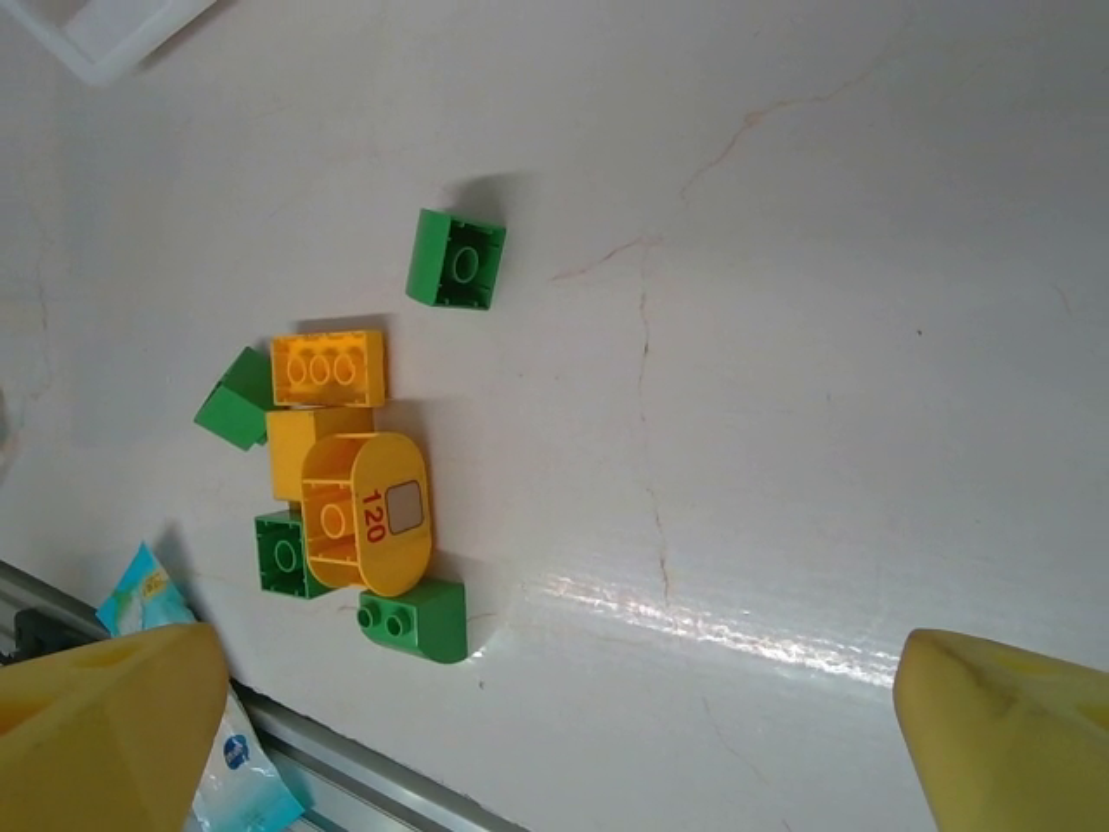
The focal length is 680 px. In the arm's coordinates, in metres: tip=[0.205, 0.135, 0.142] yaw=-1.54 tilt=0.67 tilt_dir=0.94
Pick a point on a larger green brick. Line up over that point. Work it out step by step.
Larger green brick: at (233, 411)
Going straight down, the gripper lands at: (790, 502)
Gap right in the picture ≈ -0.246 m
Gap up in the picture ≈ 0.018 m
Picture right, in the arm's axes = (cos(yaw), sin(yaw)) = (cos(-1.54), sin(-1.54)) = (0.031, -1.000)
Picture up, in the arm's axes = (-sin(yaw), cos(yaw)) = (1.000, 0.031)
Move = gap right * picture right + gap up * picture up = -0.246 * (0.031, -1.000) + 0.018 * (1.000, 0.031) = (0.010, 0.247) m
Target = tip + move = (0.205, 0.135) + (0.010, 0.247) = (0.215, 0.382) m
Length of the move = sqrt(0.010^2 + 0.247^2) = 0.247 m
Lined up already (within 0.02 m)? 0.247 >= 0.02, so no
